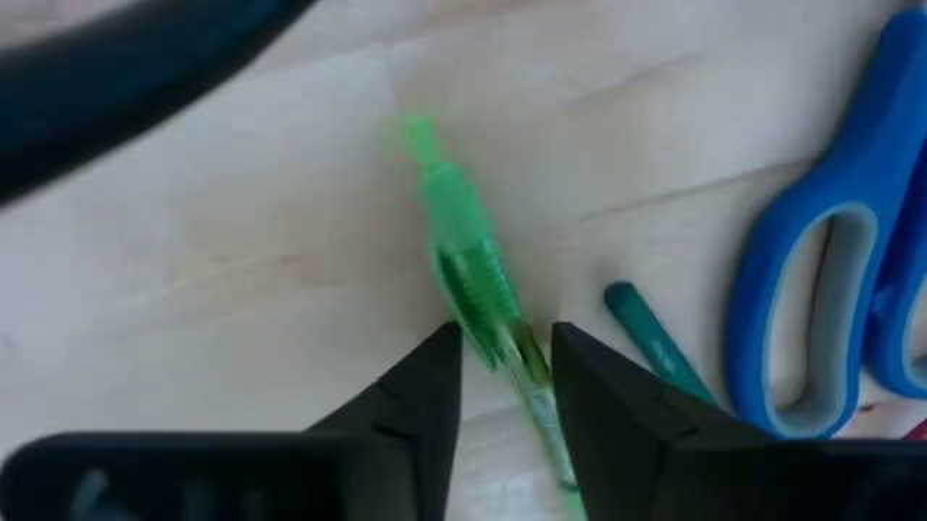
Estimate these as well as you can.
How should I move — left/right, up/down — so the gripper aims at the green pen at 471,275 (cm)?
Answer: Left by 0.9 cm, up by 2.1 cm.
